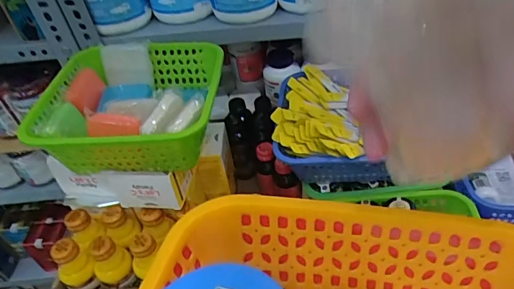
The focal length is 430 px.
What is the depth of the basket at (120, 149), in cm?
51.5
